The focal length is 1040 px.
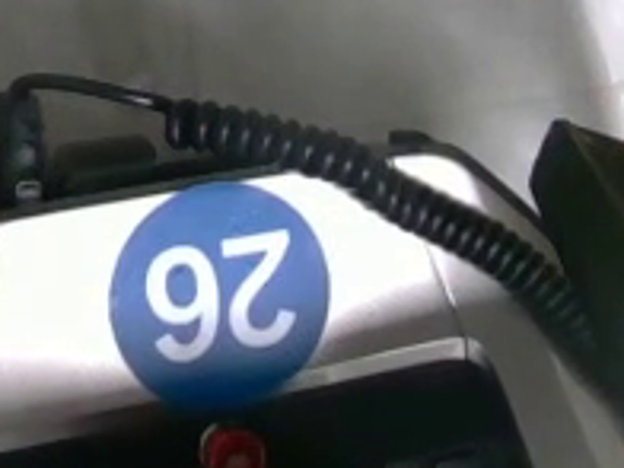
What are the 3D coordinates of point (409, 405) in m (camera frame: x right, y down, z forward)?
(0.039, 0.075, 0.476)

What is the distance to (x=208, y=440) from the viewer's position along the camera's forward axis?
0.44 m

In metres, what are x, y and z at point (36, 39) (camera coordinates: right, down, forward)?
(-0.169, -0.120, 0.615)

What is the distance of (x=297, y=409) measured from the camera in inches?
17.86

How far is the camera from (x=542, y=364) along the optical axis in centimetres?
48.9

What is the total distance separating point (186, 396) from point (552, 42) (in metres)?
0.45

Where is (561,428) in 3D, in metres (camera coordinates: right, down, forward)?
(0.106, 0.085, 0.497)

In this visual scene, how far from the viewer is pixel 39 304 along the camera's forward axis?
39.5 cm

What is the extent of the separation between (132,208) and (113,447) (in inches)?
3.97

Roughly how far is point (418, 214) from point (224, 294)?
0.09 meters

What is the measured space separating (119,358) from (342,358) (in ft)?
0.32

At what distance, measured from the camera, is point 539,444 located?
0.49 meters

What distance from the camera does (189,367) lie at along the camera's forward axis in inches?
16.83

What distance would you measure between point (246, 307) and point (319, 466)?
0.274 ft

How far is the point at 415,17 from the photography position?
0.73 m

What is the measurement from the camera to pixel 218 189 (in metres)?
0.41

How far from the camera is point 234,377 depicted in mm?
437
